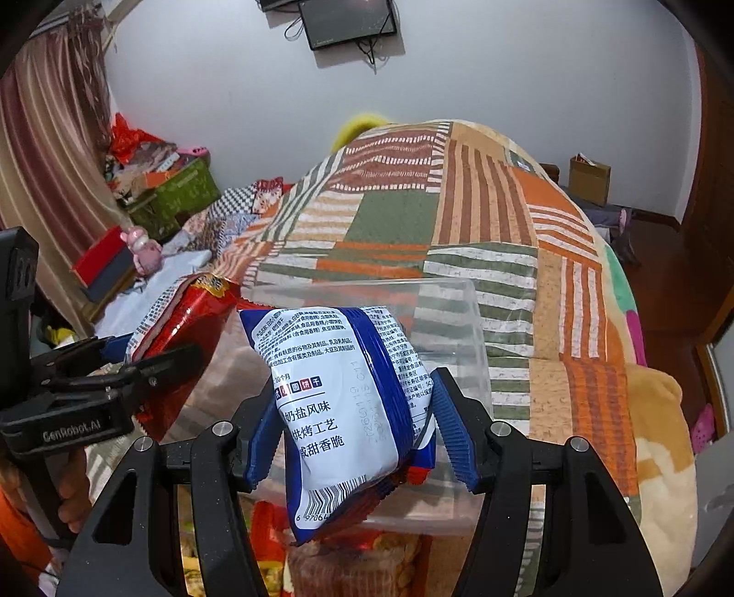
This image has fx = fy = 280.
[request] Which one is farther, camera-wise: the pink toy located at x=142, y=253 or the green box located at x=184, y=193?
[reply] green box
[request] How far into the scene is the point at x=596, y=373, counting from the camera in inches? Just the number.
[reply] 6.6
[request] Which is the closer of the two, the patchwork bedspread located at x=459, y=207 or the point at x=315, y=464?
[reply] point at x=315, y=464
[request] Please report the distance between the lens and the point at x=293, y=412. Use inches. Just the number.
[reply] 3.3
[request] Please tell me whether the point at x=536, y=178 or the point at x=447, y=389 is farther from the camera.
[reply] point at x=536, y=178
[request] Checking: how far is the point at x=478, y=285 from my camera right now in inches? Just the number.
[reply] 10.3
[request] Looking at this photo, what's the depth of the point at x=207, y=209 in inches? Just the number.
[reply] 37.4
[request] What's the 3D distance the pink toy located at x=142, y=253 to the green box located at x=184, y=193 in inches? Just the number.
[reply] 25.8
